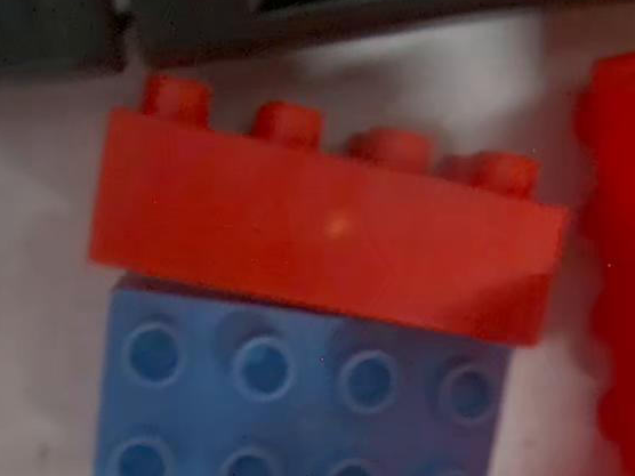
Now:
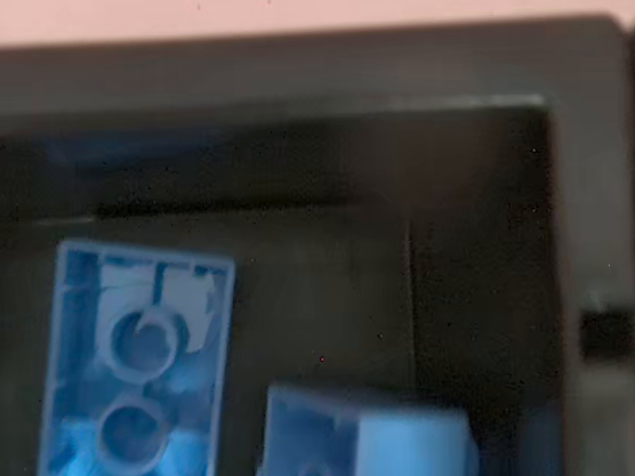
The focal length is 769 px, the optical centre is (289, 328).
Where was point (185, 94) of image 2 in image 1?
moved
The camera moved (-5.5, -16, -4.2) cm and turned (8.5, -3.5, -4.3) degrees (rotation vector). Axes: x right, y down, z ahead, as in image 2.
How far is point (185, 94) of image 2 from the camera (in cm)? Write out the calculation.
Same point in image 1: it moved, so can't triangulate
Depth by eye ≈ 8.8 cm
